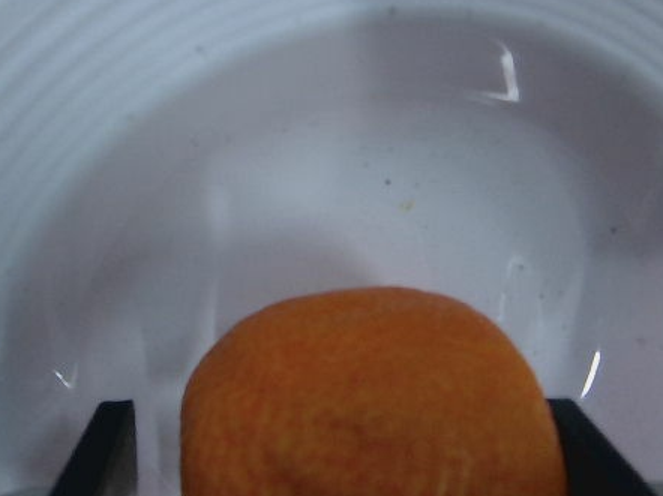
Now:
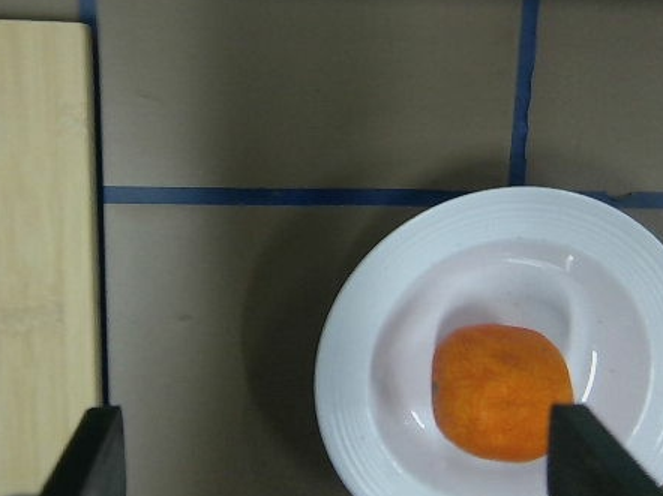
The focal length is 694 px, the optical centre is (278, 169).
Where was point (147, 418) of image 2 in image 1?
out of view
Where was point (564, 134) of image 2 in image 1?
out of view
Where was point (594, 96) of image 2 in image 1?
out of view
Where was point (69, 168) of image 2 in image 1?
out of view
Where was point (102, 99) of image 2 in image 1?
out of view
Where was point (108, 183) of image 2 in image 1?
out of view
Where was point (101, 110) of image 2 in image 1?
out of view
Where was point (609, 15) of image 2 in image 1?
out of view
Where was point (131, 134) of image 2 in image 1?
out of view
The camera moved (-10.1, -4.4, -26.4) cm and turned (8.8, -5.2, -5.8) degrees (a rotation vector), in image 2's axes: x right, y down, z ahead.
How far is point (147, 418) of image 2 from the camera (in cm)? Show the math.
Same point in image 1: out of view, so can't triangulate
Estimated depth ~ 42.5 cm
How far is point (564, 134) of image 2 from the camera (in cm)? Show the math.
Same point in image 1: out of view, so can't triangulate
Estimated depth ~ 40.6 cm
